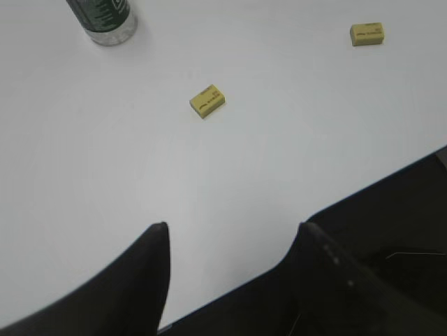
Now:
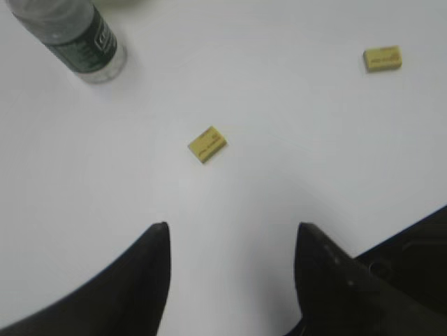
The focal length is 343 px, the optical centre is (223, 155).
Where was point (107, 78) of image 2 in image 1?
[118, 41]
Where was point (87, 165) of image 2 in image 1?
[94, 115]
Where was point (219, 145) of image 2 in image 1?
[219, 101]
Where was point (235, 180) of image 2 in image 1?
[231, 131]
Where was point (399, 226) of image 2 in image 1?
[380, 174]
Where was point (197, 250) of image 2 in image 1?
[194, 191]
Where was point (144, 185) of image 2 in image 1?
[147, 134]
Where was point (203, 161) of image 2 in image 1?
[203, 116]
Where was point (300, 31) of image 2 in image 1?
[295, 11]
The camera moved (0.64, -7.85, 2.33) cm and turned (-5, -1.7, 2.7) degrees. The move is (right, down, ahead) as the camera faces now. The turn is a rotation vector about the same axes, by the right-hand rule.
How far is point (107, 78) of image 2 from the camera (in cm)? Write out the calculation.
In image 1: (118, 41)
Lens distortion: small
With the camera's turn undone = (118, 41) rotated by (5, 1.7, -2.7) degrees = (120, 13)
Shift in y = 13 - 78 = -65 px
Pixels from centre = 13 - 155 = -142 px
Depth = (focal length * move down - pixels from centre * move ahead) / shift = (343 * (-7.85) - (-142) * 2.33) / (-65) = (-2692.55 - (-330.86)) / (-65) = -2361.69 / (-65) = 36.3 cm
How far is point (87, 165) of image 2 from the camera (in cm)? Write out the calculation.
In image 1: (94, 115)
Lens distortion: small
With the camera's turn undone = (94, 115) rotated by (5, 1.7, -2.7) degrees = (101, 91)
Shift in y = 91 - 165 = -74 px
Pixels from centre = 91 - 155 = -64 px
Depth = (focal length * move down - pixels from centre * move ahead) / shift = (343 * (-7.85) - (-64) * 2.33) / (-74) = (-2692.55 - (-149.12)) / (-74) = -2543.43 / (-74) = 34.4 cm
